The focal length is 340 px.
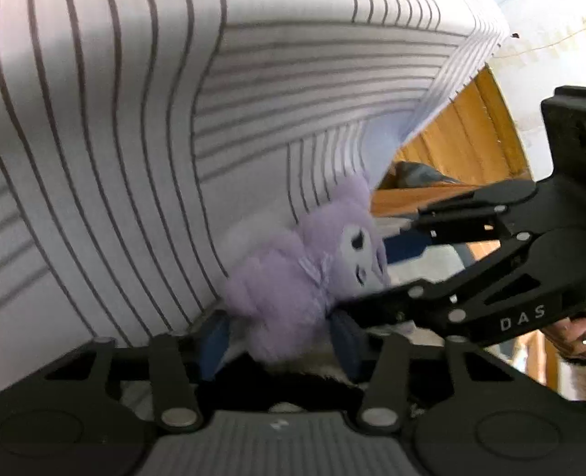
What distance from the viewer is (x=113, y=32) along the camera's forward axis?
0.195 feet

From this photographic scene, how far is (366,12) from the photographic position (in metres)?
0.108

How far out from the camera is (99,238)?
0.307 ft

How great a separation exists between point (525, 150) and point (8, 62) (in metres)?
1.899

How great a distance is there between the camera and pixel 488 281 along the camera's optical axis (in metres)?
0.140

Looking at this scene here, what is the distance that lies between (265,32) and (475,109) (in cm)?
165.6

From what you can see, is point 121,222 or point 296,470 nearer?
point 296,470

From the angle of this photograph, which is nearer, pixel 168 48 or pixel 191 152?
pixel 168 48

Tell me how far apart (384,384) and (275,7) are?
0.346 feet

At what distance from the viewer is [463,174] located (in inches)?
47.97

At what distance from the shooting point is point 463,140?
1267mm

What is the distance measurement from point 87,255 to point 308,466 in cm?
8.6

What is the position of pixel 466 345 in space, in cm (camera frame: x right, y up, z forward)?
(5.1, -3.1, 8.7)

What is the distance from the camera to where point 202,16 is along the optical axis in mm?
72

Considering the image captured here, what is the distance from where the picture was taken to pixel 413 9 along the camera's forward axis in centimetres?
12.4

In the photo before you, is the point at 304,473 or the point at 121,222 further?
the point at 121,222

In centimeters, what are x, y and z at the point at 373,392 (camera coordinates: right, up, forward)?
(1.8, -3.4, 6.9)

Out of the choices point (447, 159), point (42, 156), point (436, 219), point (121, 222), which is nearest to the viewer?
point (42, 156)

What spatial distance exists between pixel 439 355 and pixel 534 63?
1.735m

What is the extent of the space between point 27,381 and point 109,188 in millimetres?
60

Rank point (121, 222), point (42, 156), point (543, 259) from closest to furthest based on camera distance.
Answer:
point (42, 156) → point (121, 222) → point (543, 259)

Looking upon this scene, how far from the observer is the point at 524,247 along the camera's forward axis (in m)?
0.147

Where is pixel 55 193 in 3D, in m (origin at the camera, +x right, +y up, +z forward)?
(-0.065, 0.013, 0.077)
